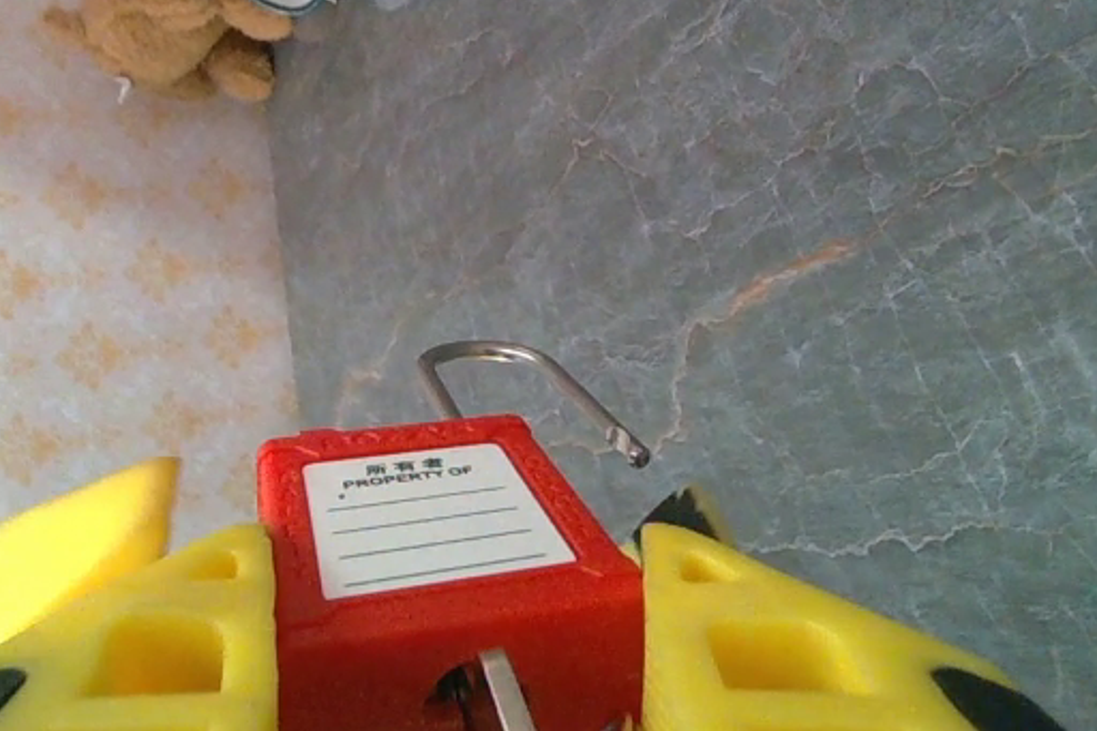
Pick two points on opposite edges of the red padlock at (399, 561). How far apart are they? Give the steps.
Physical span ≈ 3.6 cm
Endpoints: (275, 561), (630, 561)
Span in pixels = 630 - 275 = 355 px
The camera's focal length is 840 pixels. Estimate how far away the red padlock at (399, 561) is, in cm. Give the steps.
Depth = focal length × physical span / span in pixels = 840 × 3.6 / 355 = 8.5 cm
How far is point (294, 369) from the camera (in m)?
0.734
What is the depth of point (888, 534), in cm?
24.3
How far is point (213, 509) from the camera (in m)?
0.774
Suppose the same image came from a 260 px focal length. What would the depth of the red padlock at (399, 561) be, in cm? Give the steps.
Depth = focal length × physical span / span in pixels = 260 × 3.6 / 355 = 2.6 cm
